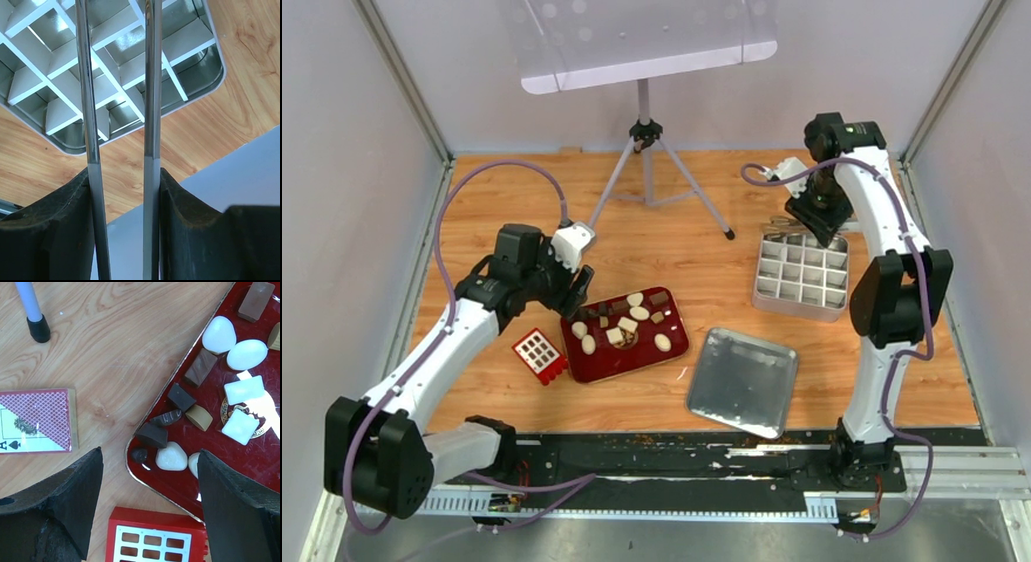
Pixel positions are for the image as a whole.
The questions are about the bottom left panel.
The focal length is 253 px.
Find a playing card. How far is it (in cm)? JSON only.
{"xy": [28, 421], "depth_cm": 25.4}
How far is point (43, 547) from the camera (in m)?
0.066
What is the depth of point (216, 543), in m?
0.107
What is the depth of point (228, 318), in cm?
25.2
